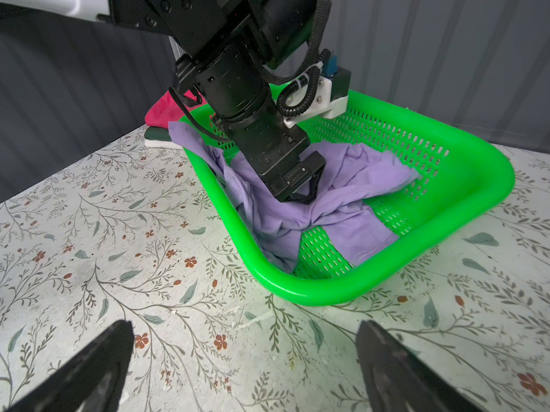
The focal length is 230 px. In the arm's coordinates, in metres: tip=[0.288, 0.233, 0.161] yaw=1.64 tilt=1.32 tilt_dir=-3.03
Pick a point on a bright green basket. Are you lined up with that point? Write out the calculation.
Bright green basket: pixel (320, 288)
Spot straight below the gripper: (269, 409)
Gap right in the picture ~ 0.045 m
Gap up in the picture ~ 0.043 m
Picture right, in the arm's axes = (cos(yaw), sin(yaw)) = (cos(1.64), sin(1.64)) = (-0.069, 0.998)
Picture up, in the arm's axes = (-sin(yaw), cos(yaw)) = (-0.998, -0.069)
Move = gap right * picture right + gap up * picture up = 0.045 * (-0.069, 0.998) + 0.043 * (-0.998, -0.069) = (-0.046, 0.042) m
Target = tip + move = (0.288, 0.233) + (-0.046, 0.042) = (0.242, 0.275) m
Distance to move = sqrt((-0.046)**2 + 0.042**2) = 0.062 m
Lined up (within 0.02 m)? 0.062 >= 0.02, so no
